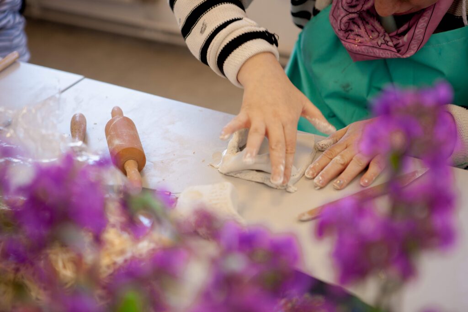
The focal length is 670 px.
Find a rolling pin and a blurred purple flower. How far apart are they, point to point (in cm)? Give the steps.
Rolling pin: pixel (125, 146), depth ≈ 77.6 cm
Blurred purple flower: pixel (408, 203), depth ≈ 42.6 cm
Offset in the image plane ≈ 23.9 cm
Depth offset = 77.6 - 42.6 = 35.0 cm
Straight-line distance = √(offset in the image plane² + depth offset²) = √(23.9² + 35.0²) = 42.4 cm
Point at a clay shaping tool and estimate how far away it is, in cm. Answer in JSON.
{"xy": [365, 193], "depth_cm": 74.5}
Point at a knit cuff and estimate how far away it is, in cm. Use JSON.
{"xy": [244, 51], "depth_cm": 83.9}
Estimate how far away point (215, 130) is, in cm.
87.5
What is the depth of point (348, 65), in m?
0.957
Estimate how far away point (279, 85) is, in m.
0.814
